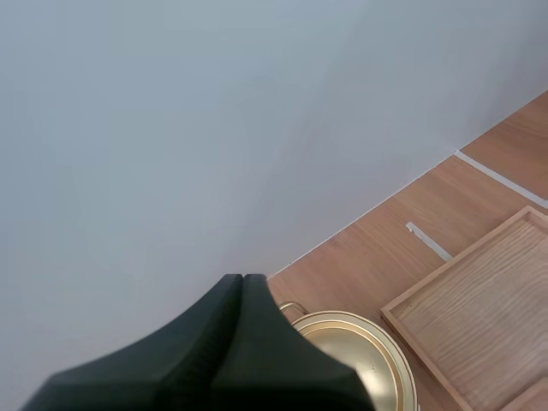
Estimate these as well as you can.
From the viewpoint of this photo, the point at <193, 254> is 41.9 cm away.
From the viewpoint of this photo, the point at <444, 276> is 45.3 cm away.
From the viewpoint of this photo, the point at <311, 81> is 34.6 cm away.
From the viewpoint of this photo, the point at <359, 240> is 53.8 cm away.
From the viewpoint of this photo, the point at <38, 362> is 40.1 cm away.
